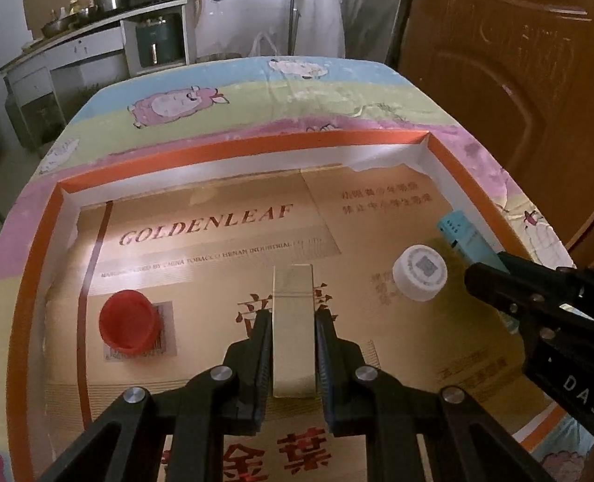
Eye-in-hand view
The tray at (252, 145) is at a depth of 0.187 meters.
The red cap at (128, 322) is at a depth of 0.112 meters.
The gold block at (294, 329) is at a depth of 0.112 meters.
The spot at pixel (334, 252) is at a depth of 0.162 meters.
